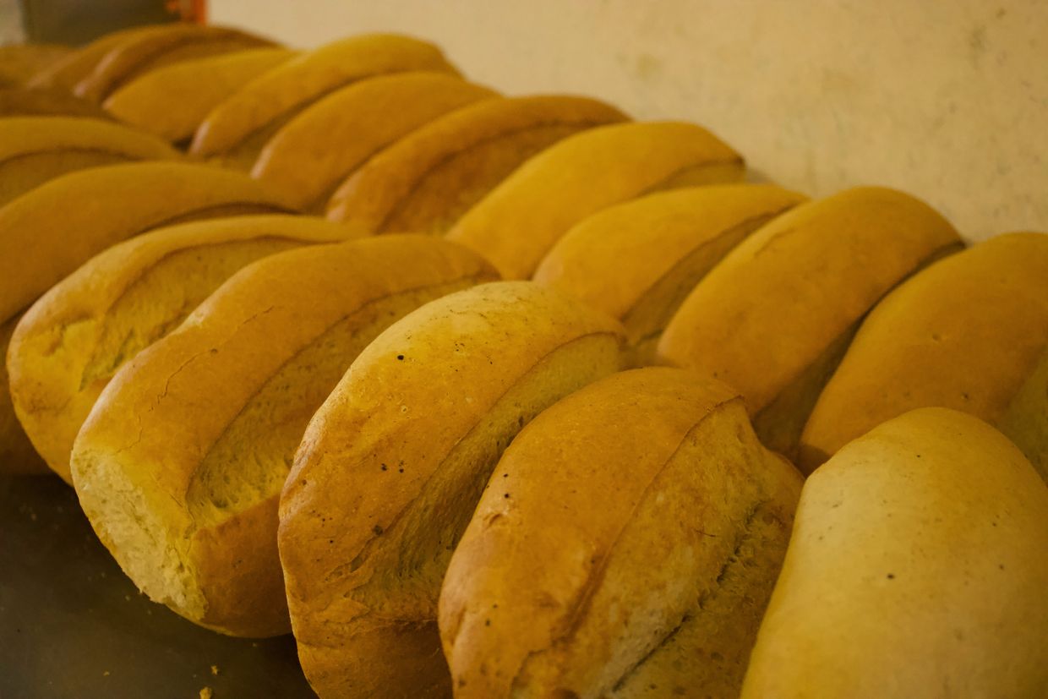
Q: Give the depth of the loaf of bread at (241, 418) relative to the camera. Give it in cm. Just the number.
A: 63.4
